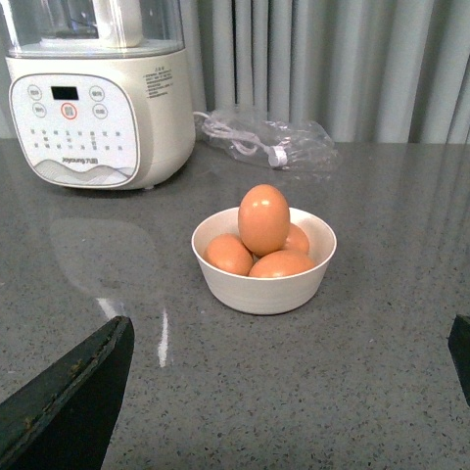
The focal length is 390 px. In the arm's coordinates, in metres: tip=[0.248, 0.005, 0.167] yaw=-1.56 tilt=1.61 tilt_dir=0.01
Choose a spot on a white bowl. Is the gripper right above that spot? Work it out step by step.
White bowl: pixel (265, 289)
Where the gripper would land: below the picture
Gap right in the picture ≈ -0.002 m
Gap up in the picture ≈ 0.155 m
Picture right, in the arm's axes = (cos(yaw), sin(yaw)) = (cos(-1.56), sin(-1.56)) = (0.011, -1.000)
Picture up, in the arm's axes = (-sin(yaw), cos(yaw)) = (1.000, 0.011)
Move = gap right × picture right + gap up × picture up = -0.002 × (0.011, -1.000) + 0.155 × (1.000, 0.011) = (0.155, 0.004) m
Target = tip + move = (0.248, 0.005) + (0.155, 0.004) = (0.403, 0.009) m
Length of the move = √(0.155² + 0.004²) = 0.155 m
Lined up (within 0.02 m)? 0.155 ≥ 0.02, so no
